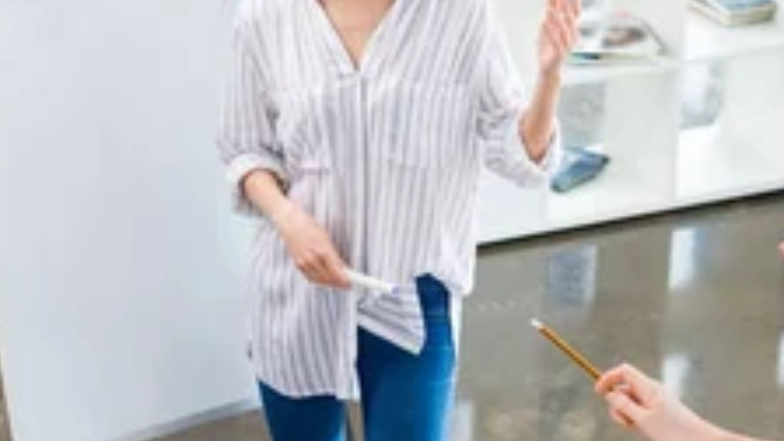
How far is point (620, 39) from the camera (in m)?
5.918
